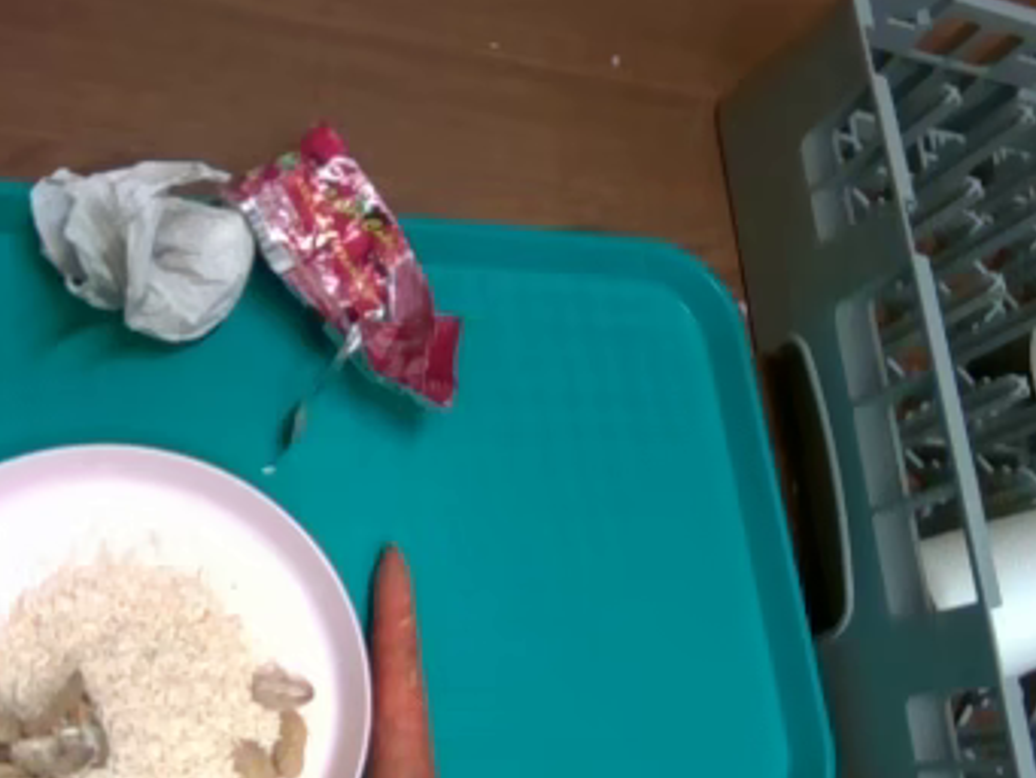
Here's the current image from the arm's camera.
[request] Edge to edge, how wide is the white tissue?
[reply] Approx. 0.076 m.
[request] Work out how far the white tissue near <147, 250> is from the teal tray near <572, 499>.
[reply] Approx. 0.215 m.
